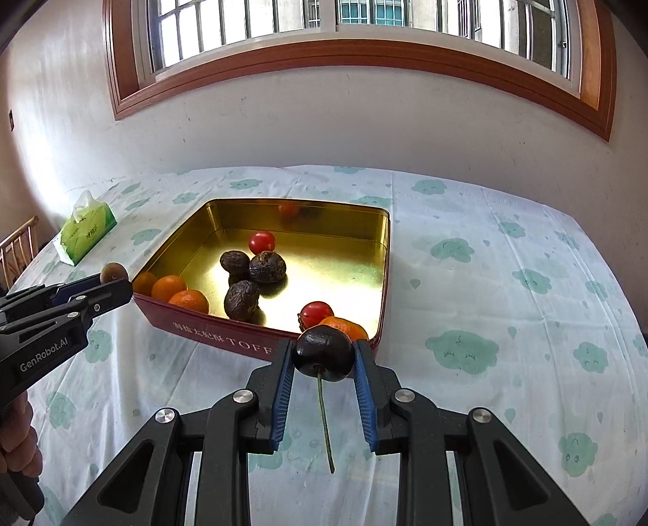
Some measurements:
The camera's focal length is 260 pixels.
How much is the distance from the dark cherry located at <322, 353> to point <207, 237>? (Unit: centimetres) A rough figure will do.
The actual distance between the dark cherry located at <322, 353> and point <207, 237> is close to 29 centimetres.
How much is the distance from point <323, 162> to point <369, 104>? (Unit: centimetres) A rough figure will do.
The actual distance between point <323, 162> and point <369, 104> is close to 19 centimetres.
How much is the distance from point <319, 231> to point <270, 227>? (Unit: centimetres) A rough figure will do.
The actual distance between point <319, 231> and point <270, 227> is close to 7 centimetres.
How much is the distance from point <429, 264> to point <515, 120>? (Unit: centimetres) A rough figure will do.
The actual distance between point <429, 264> and point <515, 120> is close to 49 centimetres.
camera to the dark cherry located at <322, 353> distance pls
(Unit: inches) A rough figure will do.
The distance from the camera to the dark cherry located at <322, 353> is 4 inches.
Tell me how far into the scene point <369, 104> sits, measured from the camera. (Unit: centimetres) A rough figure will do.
From where the picture was taken, point <369, 104> is about 51 centimetres away.
